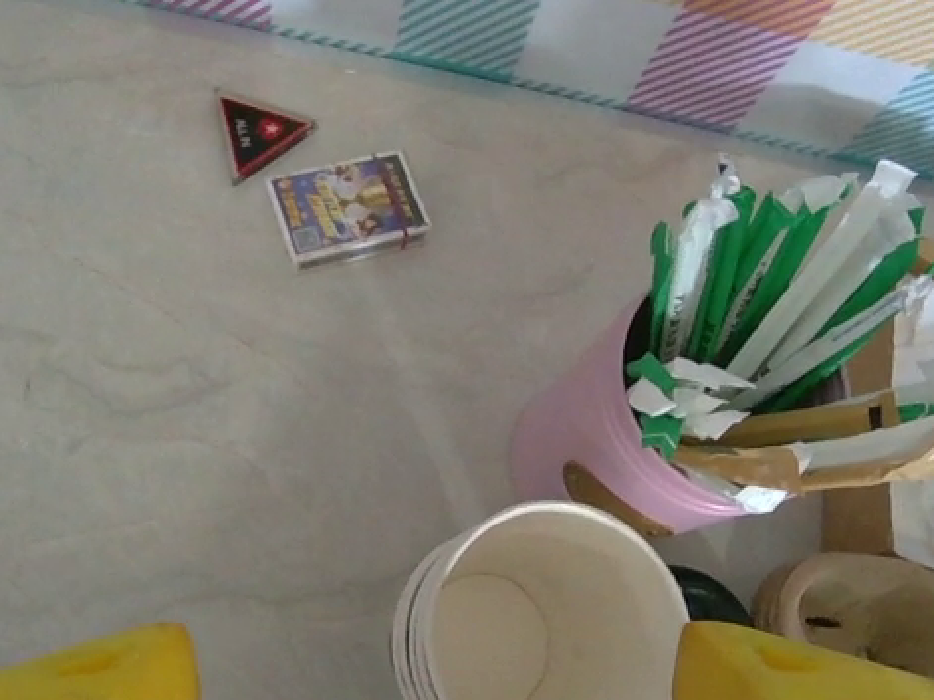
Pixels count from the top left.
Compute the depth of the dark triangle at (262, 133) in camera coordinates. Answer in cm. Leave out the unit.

49.1

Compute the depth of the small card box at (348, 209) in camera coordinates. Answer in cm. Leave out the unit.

47.0

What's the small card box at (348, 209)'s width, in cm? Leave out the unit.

8.5

